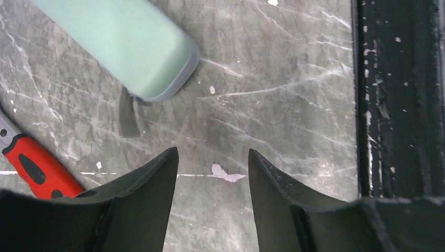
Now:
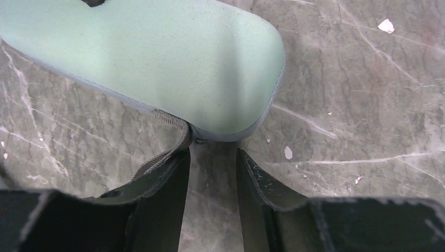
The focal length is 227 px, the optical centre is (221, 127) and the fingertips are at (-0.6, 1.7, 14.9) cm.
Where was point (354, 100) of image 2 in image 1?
[253, 51]
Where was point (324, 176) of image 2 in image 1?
[236, 103]
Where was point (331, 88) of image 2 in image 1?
[239, 44]
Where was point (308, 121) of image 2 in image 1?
[224, 67]
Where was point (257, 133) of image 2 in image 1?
[191, 78]
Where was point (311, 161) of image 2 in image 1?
[227, 94]
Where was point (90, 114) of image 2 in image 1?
[76, 75]
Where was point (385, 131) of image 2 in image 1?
[273, 70]
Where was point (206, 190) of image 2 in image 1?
[159, 120]
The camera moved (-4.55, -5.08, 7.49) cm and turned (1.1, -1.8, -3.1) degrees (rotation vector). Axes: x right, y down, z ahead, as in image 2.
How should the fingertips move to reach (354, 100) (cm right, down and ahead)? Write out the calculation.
Match in image 1: (253, 51)
Lens distortion: small
Without the rotation = (253, 51) rotated by (-1.1, 1.8, 3.1) degrees = (264, 57)
Parallax in x = 264 - 354 = -90 px
Pixels from centre = 264 - 221 = 43 px
Depth = (focal length × move right - pixels from centre × move ahead) / parallax = (227 × (-4.55) - 43 × 7.49) / (-90) = (-1032.85 - 322.07) / (-90) = -1354.92 / (-90) = 15.1 cm
Right of the camera = (x - centre x) × depth / focal length = (354 - 221) × 15.1 / 227 = 8.8 cm
Down from the camera = (y - centre y) × depth / focal length = (100 - 127) × 15.1 / 227 = -1.8 cm
Offset = (right, down, depth) - fingertips = (8.8, -1.8, 15.1) - (-0.6, 1.7, 14.9) = (9.4, -3.5, 0.2) cm
Between the fingers? no
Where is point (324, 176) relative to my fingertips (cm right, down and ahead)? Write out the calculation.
Match in image 1: (236, 103)
Lens distortion: small
Without the rotation = (236, 103) rotated by (-1.1, 1.8, 3.1) degrees = (244, 108)
Parallax in x = 244 - 324 = -80 px
Pixels from centre = 244 - 221 = 23 px
Depth = (focal length × move right - pixels from centre × move ahead) / parallax = (227 × (-4.55) - 23 × 7.49) / (-80) = (-1032.85 - 172.27) / (-80) = -1205.12 / (-80) = 15.1 cm
Right of the camera = (x - centre x) × depth / focal length = (324 - 221) × 15.1 / 227 = 6.9 cm
Down from the camera = (y - centre y) × depth / focal length = (176 - 127) × 15.1 / 227 = 3.3 cm
Offset = (right, down, depth) - fingertips = (6.9, 3.3, 15.1) - (-0.6, 1.7, 14.9) = (7.5, 1.6, 0.2) cm
Between the fingers? no
